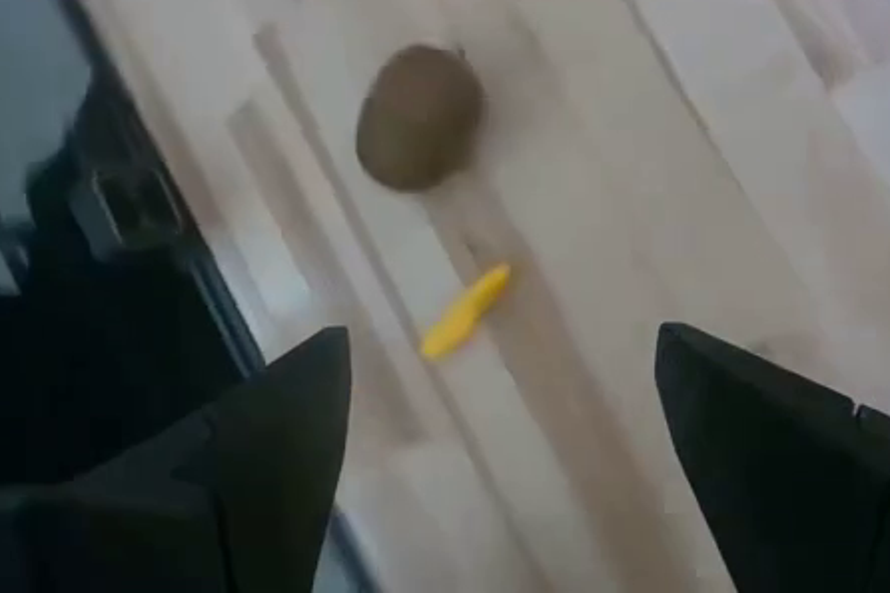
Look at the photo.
Please state the horizontal and vertical adjustment that aligns the gripper's axis with the brown kiwi @ (426, 100). Measure in millimetres. No need to be exact. Say it as you would aloud. eighteen millimetres left / fourteen millimetres up
How far past the fingertips, in the pointing direction, is the brown kiwi @ (426, 100) in millimetres? No need to be exact. Say it as you would aloud. one hundred seventy-nine millimetres
